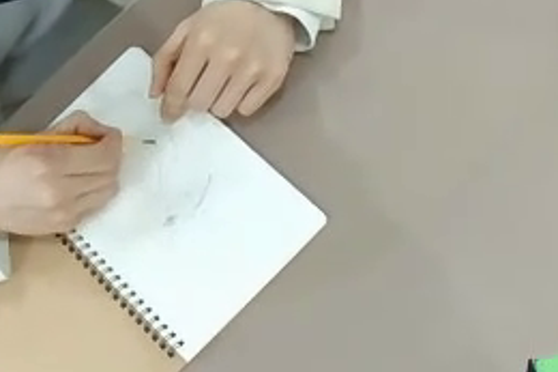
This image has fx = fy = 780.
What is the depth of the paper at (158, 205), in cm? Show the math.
True span ≈ 13.2 cm
Edge pixels: (105, 259), (233, 131)
Span in the image = √((233 - 105)² + (259 - 131)²) = 181 px
Distance = focal length · true span / span in the image = 780 · 13.2 / 181 = 56.9 cm
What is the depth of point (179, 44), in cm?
55.0
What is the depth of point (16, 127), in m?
0.601
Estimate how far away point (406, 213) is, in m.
0.540
